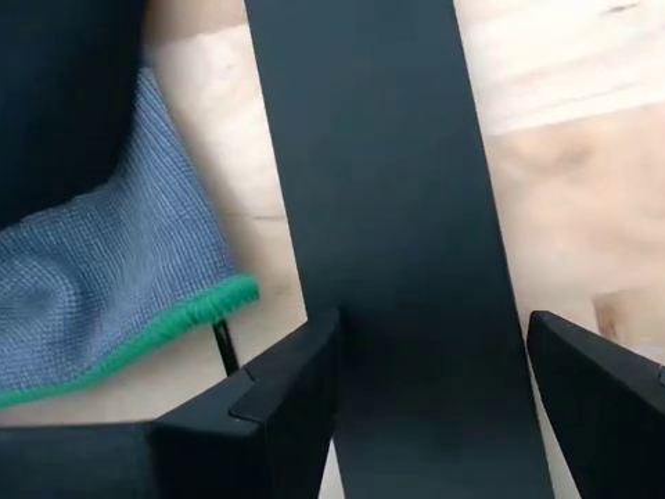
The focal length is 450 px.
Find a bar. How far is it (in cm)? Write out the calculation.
Pixel: (369, 208)
Endpoints: (298, 270), (498, 229)
Size in pixels = √((498 − 298)² + (270 − 229)²) = 204 px
True size ≈ 5.1 cm
Distance from the camera = focal length × true size / size in pixels = 450 × 5.1 / 204 = 11.2 cm
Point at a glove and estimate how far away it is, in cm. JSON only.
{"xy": [92, 298], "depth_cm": 10.8}
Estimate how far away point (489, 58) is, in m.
0.11
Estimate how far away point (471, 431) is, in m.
0.11
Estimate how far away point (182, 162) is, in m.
0.11
